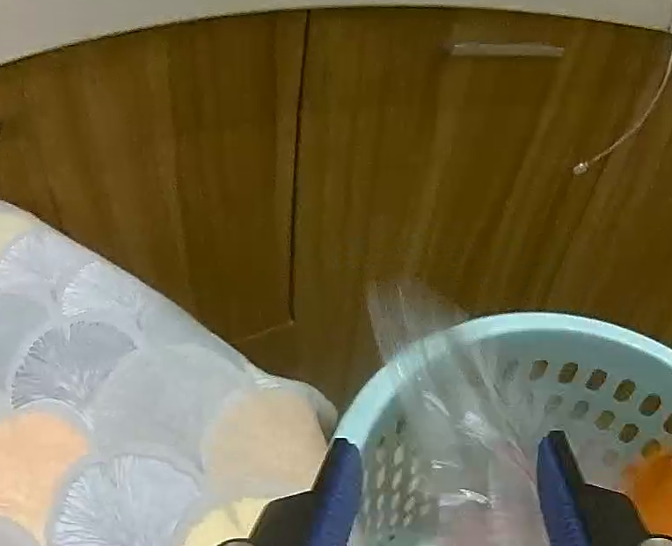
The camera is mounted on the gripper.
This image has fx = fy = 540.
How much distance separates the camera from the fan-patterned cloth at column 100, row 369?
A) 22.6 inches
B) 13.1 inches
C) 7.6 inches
C
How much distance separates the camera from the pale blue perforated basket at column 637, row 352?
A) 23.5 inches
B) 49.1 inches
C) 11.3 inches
C
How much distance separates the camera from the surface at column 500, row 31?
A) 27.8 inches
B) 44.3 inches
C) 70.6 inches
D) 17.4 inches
D
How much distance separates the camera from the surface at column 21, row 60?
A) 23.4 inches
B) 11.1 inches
B
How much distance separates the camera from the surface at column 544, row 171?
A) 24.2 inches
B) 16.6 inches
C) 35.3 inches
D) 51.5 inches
A
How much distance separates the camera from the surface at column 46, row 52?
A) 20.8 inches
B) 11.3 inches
B
